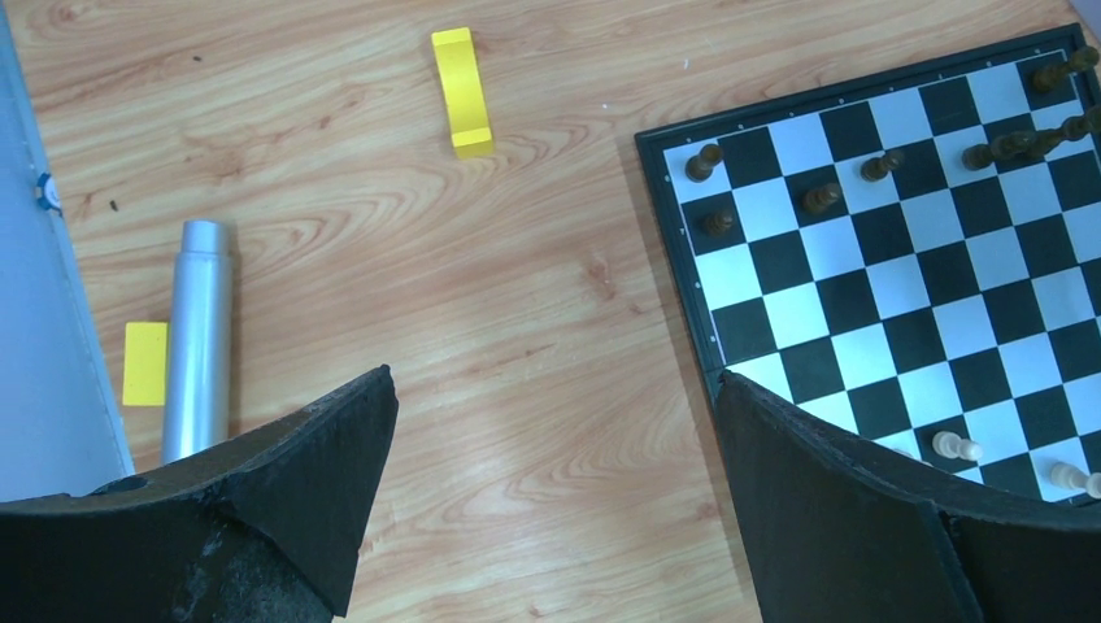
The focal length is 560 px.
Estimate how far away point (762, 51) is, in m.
0.388
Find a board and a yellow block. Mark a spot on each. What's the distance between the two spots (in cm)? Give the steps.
Board: at (904, 308), depth ≈ 36.1 cm
Yellow block: at (147, 334), depth ≈ 33.4 cm
Difference in the image plane ≈ 47.2 cm
Depth difference = 36.1 − 33.4 = 2.7 cm
Total distance = √(difference in the image plane² + depth difference²) = √(47.2² + 2.7²) = 47.3 cm
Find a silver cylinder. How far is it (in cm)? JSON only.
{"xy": [196, 395], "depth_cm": 32.7}
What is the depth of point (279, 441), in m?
0.093
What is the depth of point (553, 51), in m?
0.381
